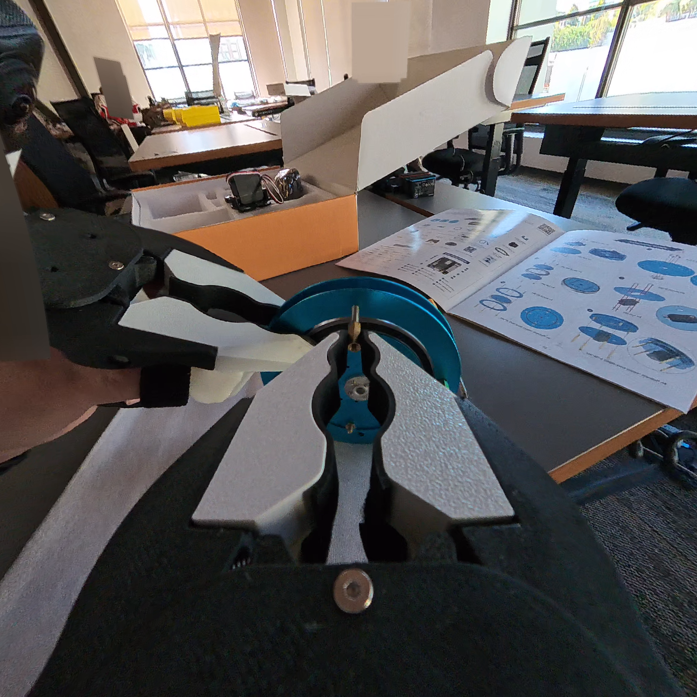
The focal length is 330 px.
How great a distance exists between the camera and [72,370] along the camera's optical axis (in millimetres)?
154

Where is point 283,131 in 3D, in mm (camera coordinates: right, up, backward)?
(-129, 432, -682)

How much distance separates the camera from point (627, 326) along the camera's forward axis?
304 mm

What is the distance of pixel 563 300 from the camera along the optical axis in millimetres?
350

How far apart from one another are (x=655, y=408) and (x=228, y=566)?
1.006 ft

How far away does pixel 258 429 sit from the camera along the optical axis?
0.278 ft

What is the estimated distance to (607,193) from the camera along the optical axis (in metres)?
2.78

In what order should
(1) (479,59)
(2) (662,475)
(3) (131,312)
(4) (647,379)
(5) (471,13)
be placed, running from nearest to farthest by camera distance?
1. (3) (131,312)
2. (4) (647,379)
3. (1) (479,59)
4. (2) (662,475)
5. (5) (471,13)

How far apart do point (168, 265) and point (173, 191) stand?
0.56 m

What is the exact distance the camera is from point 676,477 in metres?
0.88

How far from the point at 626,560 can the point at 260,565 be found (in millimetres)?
1075

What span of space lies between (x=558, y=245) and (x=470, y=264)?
0.456 ft

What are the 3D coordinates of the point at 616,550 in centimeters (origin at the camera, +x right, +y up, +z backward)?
(65.6, -49.8, -75.6)

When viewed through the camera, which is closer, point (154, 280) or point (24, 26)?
point (24, 26)

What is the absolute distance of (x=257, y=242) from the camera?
438mm

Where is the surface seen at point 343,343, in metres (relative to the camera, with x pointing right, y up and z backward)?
(-0.002, 0.001, -0.127)

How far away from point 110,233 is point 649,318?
0.43m

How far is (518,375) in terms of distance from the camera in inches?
10.80

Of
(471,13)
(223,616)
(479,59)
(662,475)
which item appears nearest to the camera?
(223,616)

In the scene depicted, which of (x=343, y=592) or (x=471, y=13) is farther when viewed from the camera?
(x=471, y=13)

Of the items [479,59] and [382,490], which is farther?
[479,59]

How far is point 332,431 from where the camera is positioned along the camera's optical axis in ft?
0.74

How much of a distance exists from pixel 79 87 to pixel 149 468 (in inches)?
297.45
